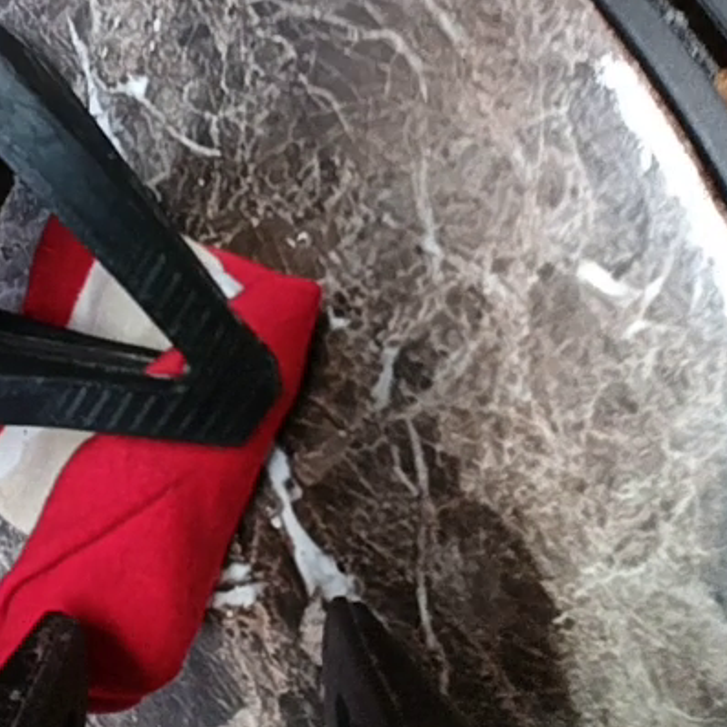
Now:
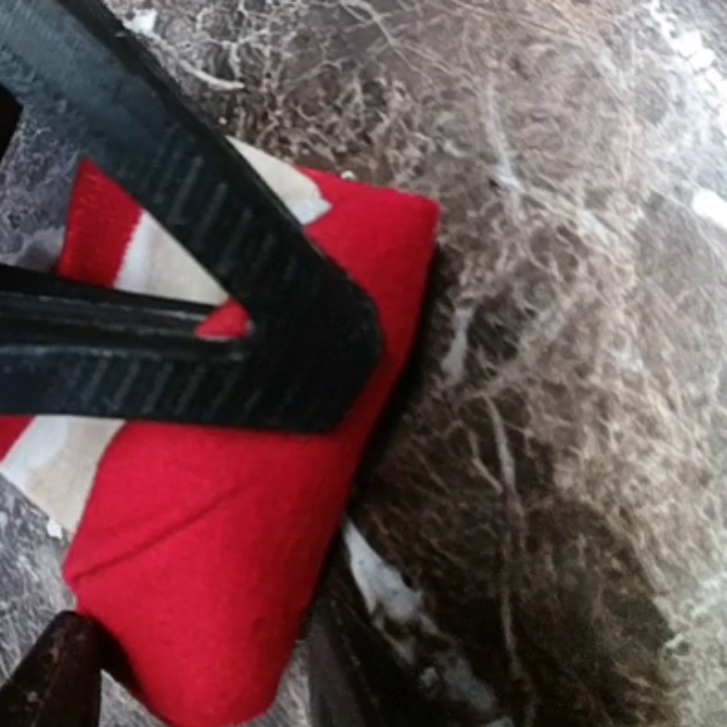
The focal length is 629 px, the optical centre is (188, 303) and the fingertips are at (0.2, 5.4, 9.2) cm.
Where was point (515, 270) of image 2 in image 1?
[433, 319]
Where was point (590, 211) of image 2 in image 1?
[495, 275]
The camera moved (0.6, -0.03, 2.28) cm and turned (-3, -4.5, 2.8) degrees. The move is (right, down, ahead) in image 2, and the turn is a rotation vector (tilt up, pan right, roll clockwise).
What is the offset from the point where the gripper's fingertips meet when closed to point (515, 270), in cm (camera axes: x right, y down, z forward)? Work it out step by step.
Same point in image 1: (433, 319)
Lens distortion: too large to triangulate
Depth by eye ≈ 8.1 cm
Right of the camera ≈ 4.6 cm
Down from the camera ≈ -0.5 cm
Offset = (right, down, depth) - fingertips = (4.6, -0.5, 8.1) - (0.2, 5.4, 9.2) = (4.4, -5.9, -1.1) cm
Would the fingertips close on that exact spot? no
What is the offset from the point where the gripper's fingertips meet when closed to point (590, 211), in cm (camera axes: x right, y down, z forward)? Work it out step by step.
Same point in image 1: (495, 275)
Lens distortion: too large to triangulate
Depth by eye ≈ 7.4 cm
Right of the camera ≈ 5.5 cm
Down from the camera ≈ -1.3 cm
Offset = (right, down, depth) - fingertips = (5.5, -1.3, 7.4) - (0.2, 5.4, 9.2) = (5.3, -6.7, -1.8) cm
Would the fingertips close on that exact spot? no
